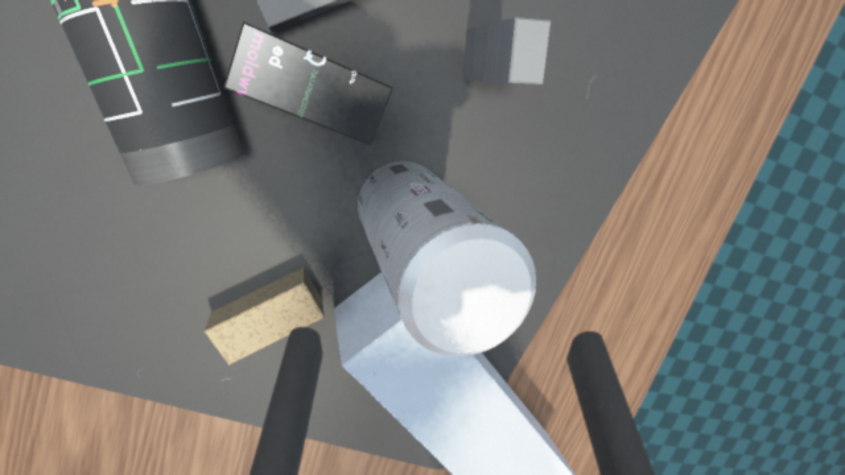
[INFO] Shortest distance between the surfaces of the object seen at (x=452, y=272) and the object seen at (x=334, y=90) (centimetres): 2.8 cm
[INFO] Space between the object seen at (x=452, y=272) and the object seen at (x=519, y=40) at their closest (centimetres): 5.5 cm
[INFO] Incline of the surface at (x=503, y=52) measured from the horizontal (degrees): 90 degrees
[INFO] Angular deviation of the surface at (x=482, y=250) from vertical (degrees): 90 degrees
